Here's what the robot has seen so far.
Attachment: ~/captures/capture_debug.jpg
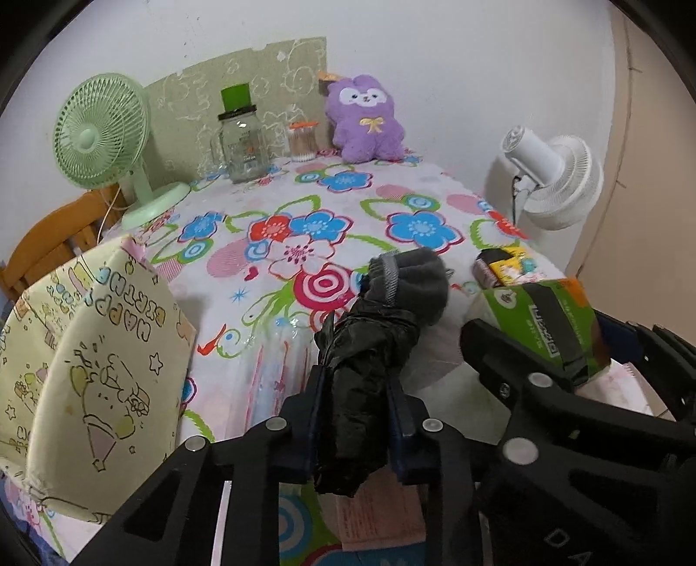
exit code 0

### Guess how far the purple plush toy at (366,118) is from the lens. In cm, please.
From where the picture was taken, the purple plush toy at (366,118) is about 39.8 centimetres away.

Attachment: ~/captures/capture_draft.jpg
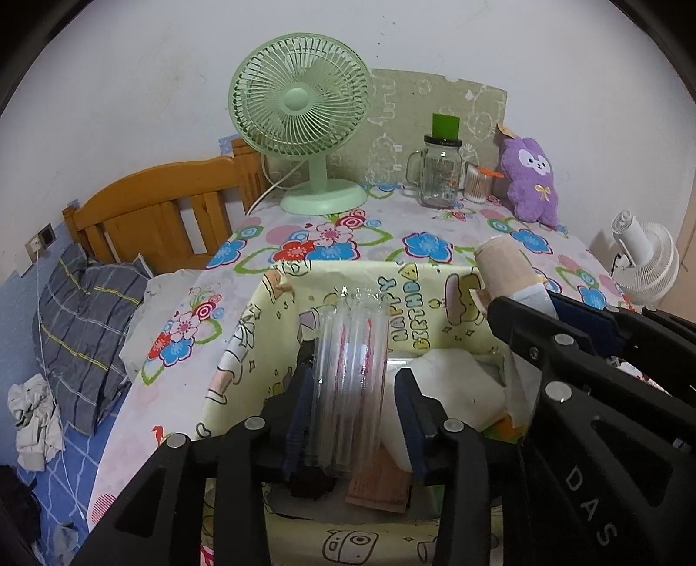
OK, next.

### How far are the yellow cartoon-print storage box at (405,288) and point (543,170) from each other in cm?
The distance from the yellow cartoon-print storage box at (405,288) to point (543,170) is 53.7 centimetres.

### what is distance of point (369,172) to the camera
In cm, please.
From the viewpoint of this photo, point (369,172) is 57.3 centimetres away.

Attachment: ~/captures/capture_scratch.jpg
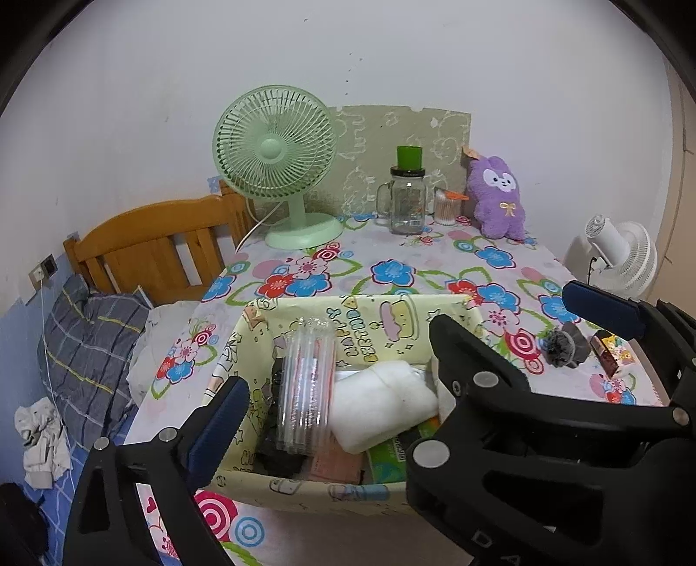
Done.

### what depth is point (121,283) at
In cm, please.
The image puts point (121,283) at a depth of 75.4 centimetres.

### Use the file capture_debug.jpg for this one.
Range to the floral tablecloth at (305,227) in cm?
Seen from the camera, the floral tablecloth at (305,227) lies at a depth of 28.3 centimetres.

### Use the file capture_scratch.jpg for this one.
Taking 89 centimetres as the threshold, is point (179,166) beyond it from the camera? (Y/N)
N

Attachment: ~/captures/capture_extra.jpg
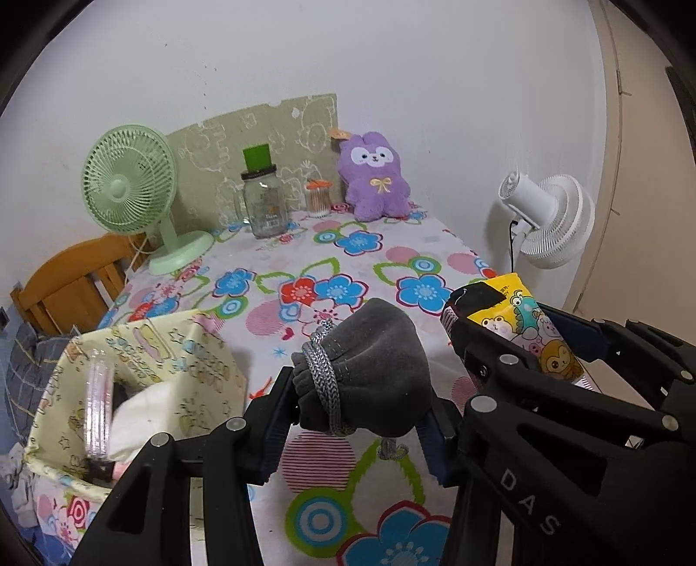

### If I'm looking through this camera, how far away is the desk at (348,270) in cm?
The distance from the camera to the desk at (348,270) is 38.5 centimetres.

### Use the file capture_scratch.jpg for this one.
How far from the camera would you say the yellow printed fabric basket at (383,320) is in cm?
The estimated depth of the yellow printed fabric basket at (383,320) from the camera is 22.6 centimetres.

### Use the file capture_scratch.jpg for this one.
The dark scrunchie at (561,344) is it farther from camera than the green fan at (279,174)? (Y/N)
N

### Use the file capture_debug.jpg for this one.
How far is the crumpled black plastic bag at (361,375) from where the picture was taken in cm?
From where the picture was taken, the crumpled black plastic bag at (361,375) is about 10.1 centimetres away.

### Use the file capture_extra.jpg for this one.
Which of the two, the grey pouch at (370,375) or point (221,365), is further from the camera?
Measured from the camera, the farther of the grey pouch at (370,375) and point (221,365) is point (221,365).

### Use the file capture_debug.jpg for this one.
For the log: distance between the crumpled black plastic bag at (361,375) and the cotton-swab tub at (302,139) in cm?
The segment joining the crumpled black plastic bag at (361,375) and the cotton-swab tub at (302,139) has a length of 49.7 centimetres.

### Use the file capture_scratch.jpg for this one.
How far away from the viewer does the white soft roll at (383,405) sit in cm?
The white soft roll at (383,405) lies at roughly 19.0 centimetres from the camera.

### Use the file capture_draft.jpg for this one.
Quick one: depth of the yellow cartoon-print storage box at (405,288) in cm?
From the look of it, the yellow cartoon-print storage box at (405,288) is 16.8 centimetres from the camera.

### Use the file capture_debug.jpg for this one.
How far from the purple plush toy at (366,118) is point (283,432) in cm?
The Euclidean distance from point (283,432) to the purple plush toy at (366,118) measures 49.7 centimetres.

